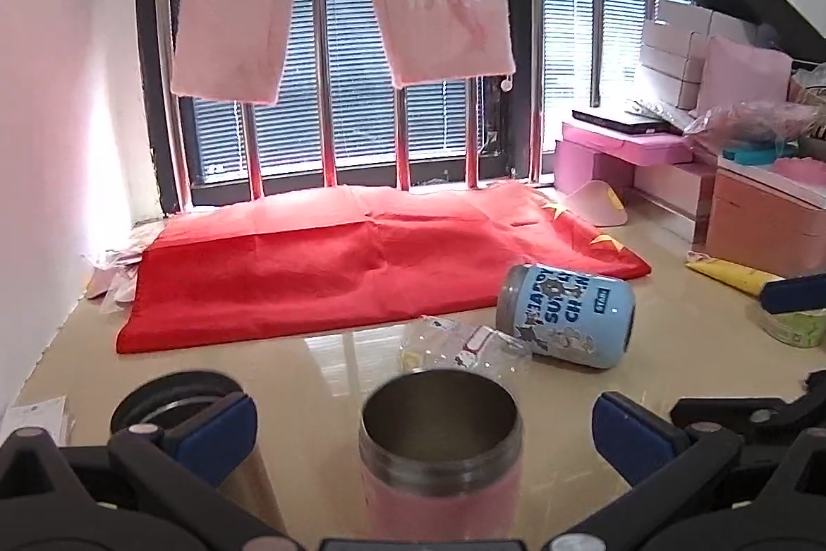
**Question:** Which side edge of the image does the light blue cup seen at (571, 317) manage to be nearer to than the pink cup seen at (437, 434), right or left?
**Answer:** Right

**Question:** To stretch a string straight from the camera to one object, which needs the shorter string, the light blue cup seen at (571, 317) or the pink cup seen at (437, 434)?
**Answer:** The pink cup

**Question:** If the light blue cup seen at (571, 317) and the pink cup seen at (437, 434) were towed in a line straight toward the camera, would the light blue cup seen at (571, 317) be in front?
**Answer:** No

**Question:** From the camera's view, does putting your hand on the right side of the pink cup seen at (437, 434) and pushing move the pink cup seen at (437, 434) toward the light blue cup seen at (571, 317)?
**Answer:** No

